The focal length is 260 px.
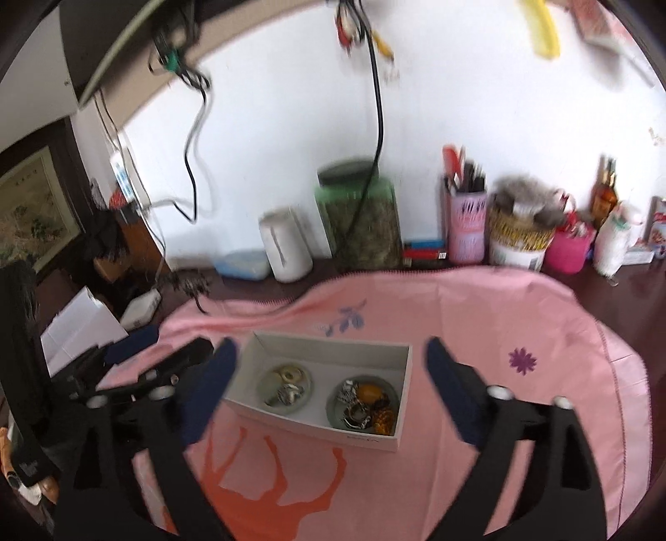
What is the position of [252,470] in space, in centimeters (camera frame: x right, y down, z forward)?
(-7.7, 19.7, 18.8)

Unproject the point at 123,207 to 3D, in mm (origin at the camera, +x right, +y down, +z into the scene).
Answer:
(-525, -165, 472)

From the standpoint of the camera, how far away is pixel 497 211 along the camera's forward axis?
11.88 inches

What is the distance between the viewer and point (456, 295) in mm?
310

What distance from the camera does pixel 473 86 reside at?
0.789ft

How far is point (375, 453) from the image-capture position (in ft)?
0.607

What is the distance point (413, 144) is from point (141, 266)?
99.17 inches

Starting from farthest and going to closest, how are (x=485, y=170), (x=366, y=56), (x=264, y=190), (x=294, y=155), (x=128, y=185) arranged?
1. (x=128, y=185)
2. (x=264, y=190)
3. (x=294, y=155)
4. (x=485, y=170)
5. (x=366, y=56)

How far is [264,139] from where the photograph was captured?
0.371 m

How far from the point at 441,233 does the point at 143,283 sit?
8.647ft

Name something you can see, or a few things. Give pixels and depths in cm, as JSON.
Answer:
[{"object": "pink cloth", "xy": [478, 333], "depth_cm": 25.4}, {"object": "white box", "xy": [320, 362], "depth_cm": 28.3}]

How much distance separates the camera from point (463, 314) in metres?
0.283

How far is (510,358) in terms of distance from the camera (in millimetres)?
213

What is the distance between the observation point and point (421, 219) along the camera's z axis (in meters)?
0.393

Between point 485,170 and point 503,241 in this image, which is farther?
point 485,170

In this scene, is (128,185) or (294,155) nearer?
(294,155)

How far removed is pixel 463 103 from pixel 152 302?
2.356ft

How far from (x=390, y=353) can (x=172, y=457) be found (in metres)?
0.220
